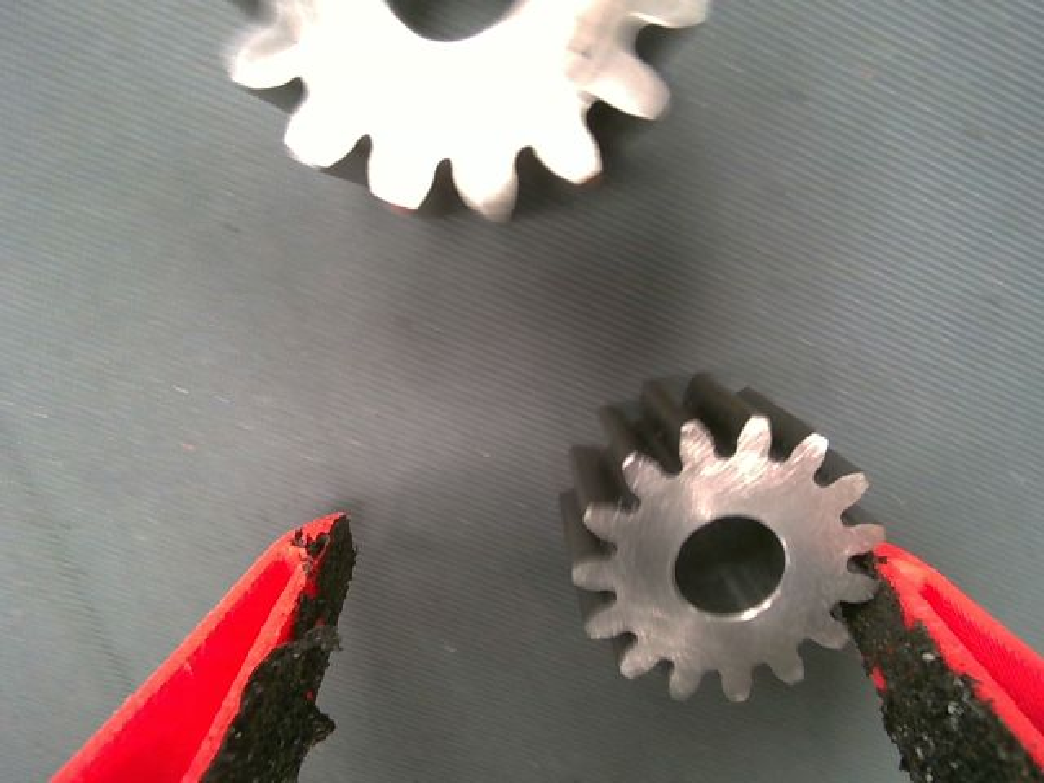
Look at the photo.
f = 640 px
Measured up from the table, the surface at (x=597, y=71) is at 2.9 cm.
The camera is 10.2 cm above the table.
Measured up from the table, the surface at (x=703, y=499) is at 2.9 cm.
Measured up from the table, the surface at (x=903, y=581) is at 3.1 cm.
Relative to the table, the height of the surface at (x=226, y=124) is 0.0 cm.
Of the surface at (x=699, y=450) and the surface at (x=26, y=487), the surface at (x=699, y=450) is higher.
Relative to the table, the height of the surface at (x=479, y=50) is 2.9 cm.
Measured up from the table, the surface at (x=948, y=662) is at 4.3 cm.
